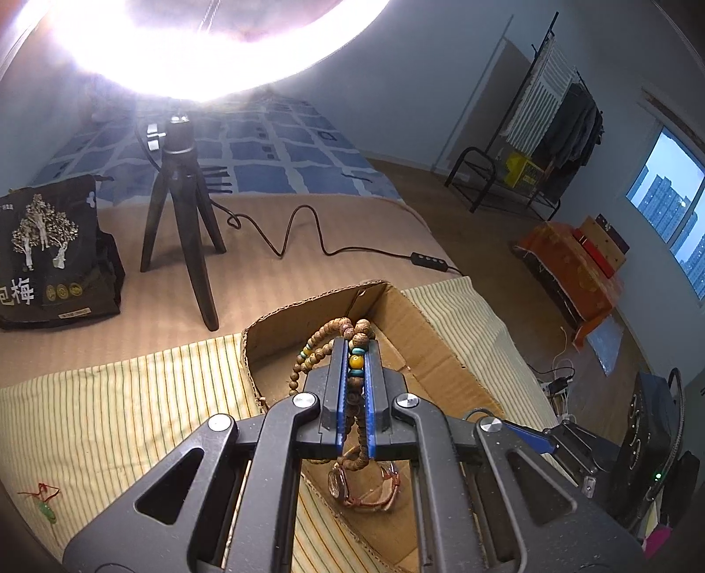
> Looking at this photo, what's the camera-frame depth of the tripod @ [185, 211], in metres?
About 0.195 metres
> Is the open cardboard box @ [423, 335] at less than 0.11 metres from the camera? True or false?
False
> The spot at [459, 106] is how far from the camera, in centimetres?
About 157.7 centimetres
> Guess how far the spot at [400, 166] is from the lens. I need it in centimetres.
About 181.1 centimetres
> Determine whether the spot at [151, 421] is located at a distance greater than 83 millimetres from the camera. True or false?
True
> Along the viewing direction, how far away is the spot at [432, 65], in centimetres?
About 128.3 centimetres
